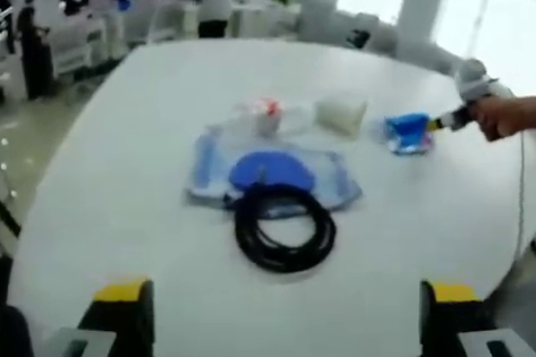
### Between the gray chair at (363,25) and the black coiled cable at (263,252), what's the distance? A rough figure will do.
About 3099 mm

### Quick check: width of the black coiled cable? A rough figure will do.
About 110 mm

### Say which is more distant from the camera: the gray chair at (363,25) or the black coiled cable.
The gray chair

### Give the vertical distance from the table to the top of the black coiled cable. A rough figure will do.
About 23 mm

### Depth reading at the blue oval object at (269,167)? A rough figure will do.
About 315 mm

